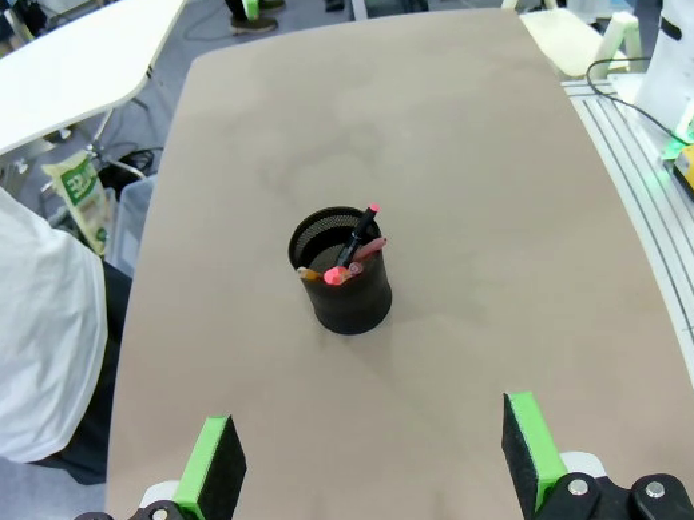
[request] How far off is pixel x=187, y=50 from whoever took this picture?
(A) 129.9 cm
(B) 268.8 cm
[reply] (B) 268.8 cm
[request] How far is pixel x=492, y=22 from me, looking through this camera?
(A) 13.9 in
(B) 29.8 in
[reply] (B) 29.8 in
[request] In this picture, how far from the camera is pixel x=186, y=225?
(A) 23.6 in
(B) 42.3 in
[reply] (A) 23.6 in
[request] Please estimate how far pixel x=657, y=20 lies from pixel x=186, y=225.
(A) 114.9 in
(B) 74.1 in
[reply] (A) 114.9 in
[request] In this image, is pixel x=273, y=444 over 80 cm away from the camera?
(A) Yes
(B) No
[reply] (B) No
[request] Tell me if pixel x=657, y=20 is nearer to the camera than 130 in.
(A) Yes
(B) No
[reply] (A) Yes
